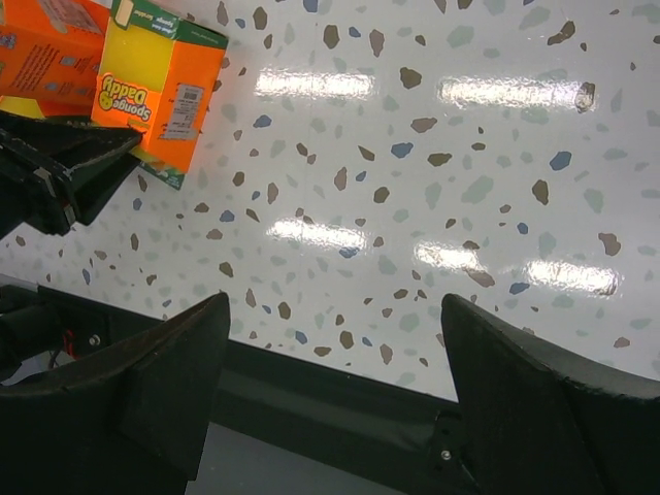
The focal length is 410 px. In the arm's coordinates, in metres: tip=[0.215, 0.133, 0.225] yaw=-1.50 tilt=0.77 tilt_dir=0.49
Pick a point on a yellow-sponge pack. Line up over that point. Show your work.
Yellow-sponge pack: pixel (161, 61)
Where the gripper would land: (429, 231)
Offset right in the picture ≈ -0.211 m
Offset up in the picture ≈ 0.139 m
Picture right, in the arm's axes = (cos(yaw), sin(yaw)) = (cos(-1.50), sin(-1.50)) = (0.071, -0.997)
Picture up, in the arm's axes = (-sin(yaw), cos(yaw)) = (0.997, 0.071)
Move = offset right × picture right + offset up × picture up = -0.211 × (0.071, -0.997) + 0.139 × (0.997, 0.071) = (0.124, 0.220) m
Target = tip + move = (0.215, 0.133) + (0.124, 0.220) = (0.339, 0.353) m
Distance to move = √(0.124² + 0.220²) = 0.253 m
Lined up before moving (within 0.02 m)? 0.253 ≥ 0.02, so no
